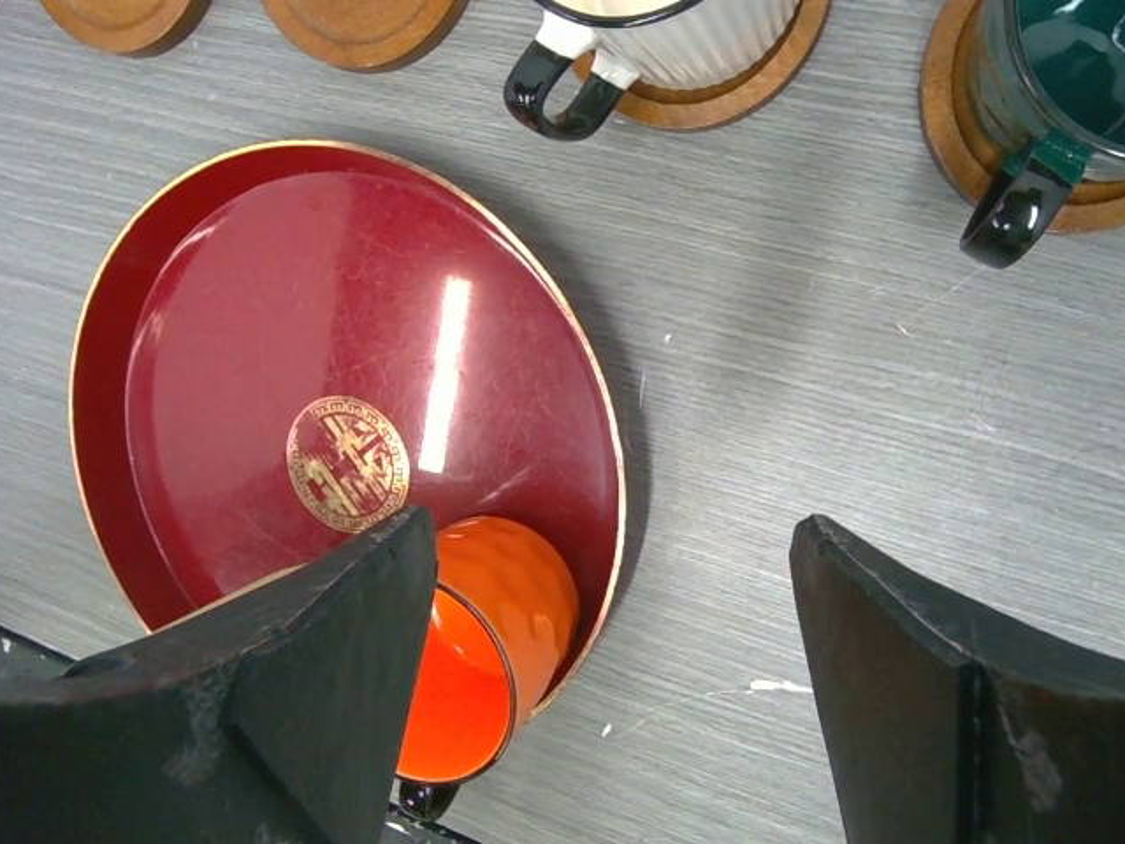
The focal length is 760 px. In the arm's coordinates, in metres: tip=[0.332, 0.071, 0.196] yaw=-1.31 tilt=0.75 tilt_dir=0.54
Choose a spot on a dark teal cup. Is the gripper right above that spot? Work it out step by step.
Dark teal cup: at (1122, 80)
Going straight down, the gripper lands at: (728, 408)
Error right in the picture ≈ 0.135 m
Error up in the picture ≈ 0.119 m
Picture right, in the arm's axes = (cos(yaw), sin(yaw)) = (cos(-1.31), sin(-1.31)) = (0.258, -0.966)
Picture up, in the arm's axes = (-sin(yaw), cos(yaw)) = (0.966, 0.258)
Move = error right × picture right + error up × picture up = 0.135 × (0.258, -0.966) + 0.119 × (0.966, 0.258) = (0.150, -0.100) m
Goal = tip + move = (0.332, 0.071) + (0.150, -0.100) = (0.482, -0.029) m
Distance to move = √(0.150² + (-0.100)²) = 0.180 m
Lined up (within 0.02 m)? 0.180 ≥ 0.02, so no
